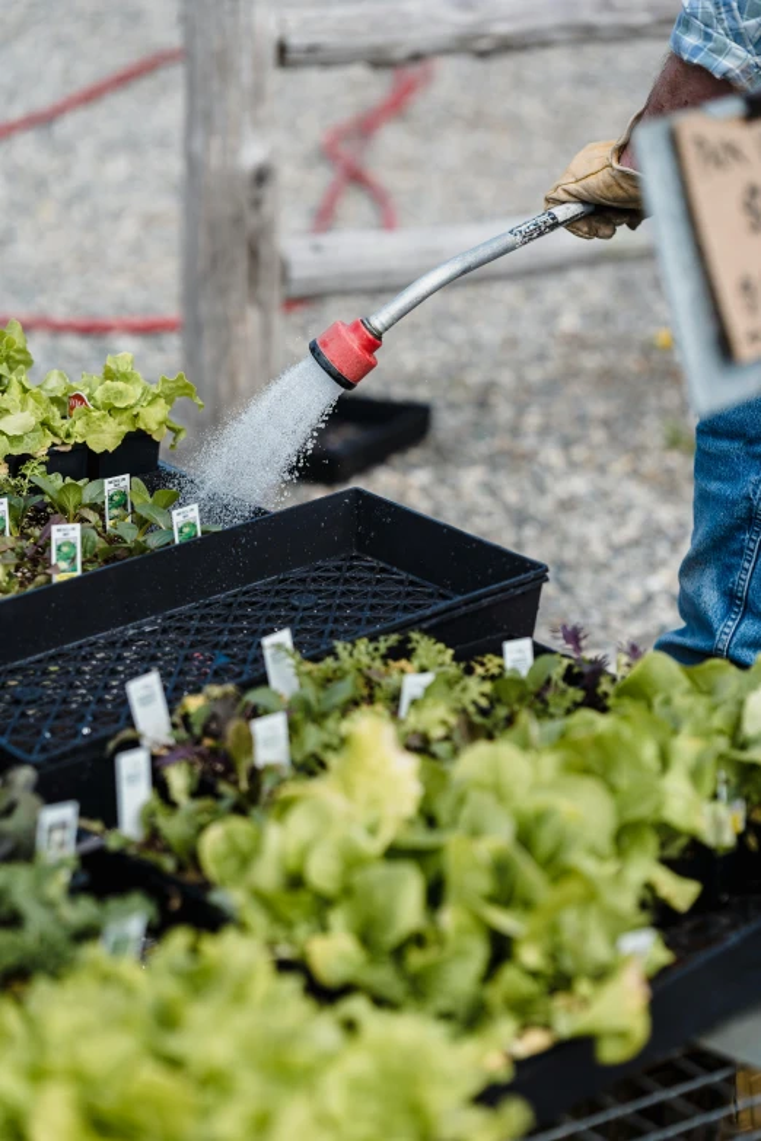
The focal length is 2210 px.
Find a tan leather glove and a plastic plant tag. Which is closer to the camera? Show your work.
Tan leather glove: at (601, 188), depth ≈ 226.3 cm
Plastic plant tag: at (133, 790), depth ≈ 179.3 cm
Comparison: 179.3 < 226.3
Answer: plastic plant tag
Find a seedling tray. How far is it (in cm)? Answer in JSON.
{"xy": [363, 437], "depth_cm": 420.5}
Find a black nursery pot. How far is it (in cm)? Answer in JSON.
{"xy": [57, 462], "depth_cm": 239.7}
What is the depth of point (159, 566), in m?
2.194
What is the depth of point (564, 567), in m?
3.959
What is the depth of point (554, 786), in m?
1.689
